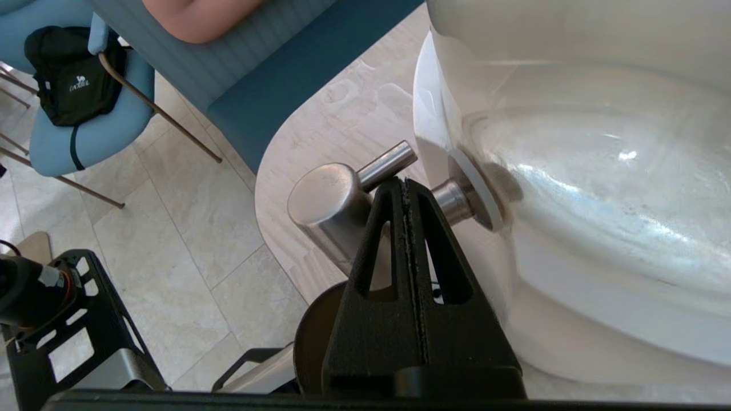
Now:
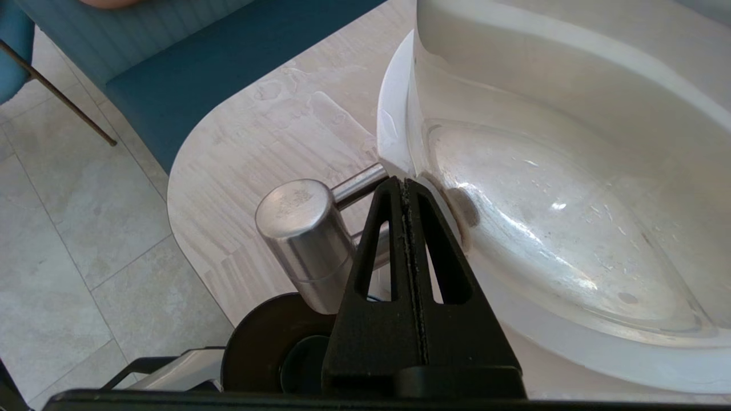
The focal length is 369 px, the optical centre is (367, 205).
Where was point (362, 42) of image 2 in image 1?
[425, 29]
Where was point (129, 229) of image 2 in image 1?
[237, 235]
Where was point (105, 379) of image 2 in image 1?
[226, 366]
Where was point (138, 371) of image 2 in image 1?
[251, 360]
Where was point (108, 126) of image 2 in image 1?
[214, 146]
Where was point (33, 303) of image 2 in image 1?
[170, 301]
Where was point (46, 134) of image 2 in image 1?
[169, 158]
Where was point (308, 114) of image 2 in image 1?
[375, 110]
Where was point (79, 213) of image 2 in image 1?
[197, 223]
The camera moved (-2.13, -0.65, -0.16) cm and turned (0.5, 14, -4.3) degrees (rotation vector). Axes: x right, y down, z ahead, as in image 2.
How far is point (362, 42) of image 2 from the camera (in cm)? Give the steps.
Same point in image 1: (425, 29)
Lens distortion: small
With the camera's turn undone = (425, 29) rotated by (-0.5, -14, 4.3) degrees = (347, 36)
Disparity in x = 347 - 362 = -15 px
Pixels from centre = 347 - 367 = -20 px
Depth = (focal length · move right - pixels from centre · move ahead) / disparity = (369 · (-2.13) - (-20) · (-0.16)) / (-15) = (-785.97 - 3.2) / (-15) = -789.17 / (-15) = 52.6 cm
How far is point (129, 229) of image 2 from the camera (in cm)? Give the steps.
Same point in image 1: (237, 235)
Lens distortion: small
With the camera's turn undone = (237, 235) rotated by (-0.5, -14, 4.3) degrees = (121, 228)
Disparity in x = 121 - 129 = -8 px, too small to triangulate
Depth by eye ≈ 124.6 cm
